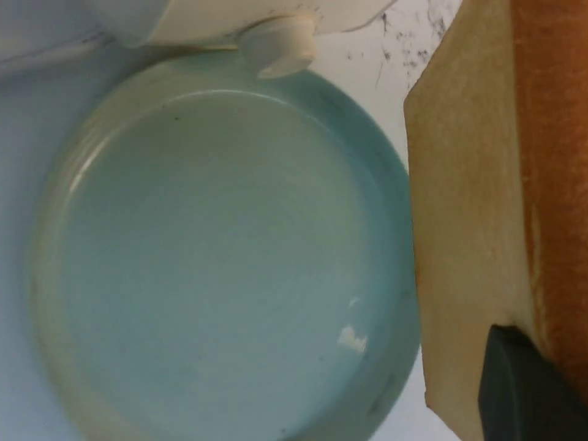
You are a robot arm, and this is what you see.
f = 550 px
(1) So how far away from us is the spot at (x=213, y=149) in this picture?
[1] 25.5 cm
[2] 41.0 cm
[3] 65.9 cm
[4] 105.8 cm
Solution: 1
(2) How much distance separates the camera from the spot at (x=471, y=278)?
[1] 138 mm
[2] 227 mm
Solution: 1
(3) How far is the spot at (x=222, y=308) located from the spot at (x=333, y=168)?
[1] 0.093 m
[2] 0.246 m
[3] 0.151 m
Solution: 1
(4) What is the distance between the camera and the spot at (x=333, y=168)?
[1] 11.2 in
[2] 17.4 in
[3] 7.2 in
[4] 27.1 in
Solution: 1
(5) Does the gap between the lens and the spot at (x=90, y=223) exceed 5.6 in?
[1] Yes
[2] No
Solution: 1
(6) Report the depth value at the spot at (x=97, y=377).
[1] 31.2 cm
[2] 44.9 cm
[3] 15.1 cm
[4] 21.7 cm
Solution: 4
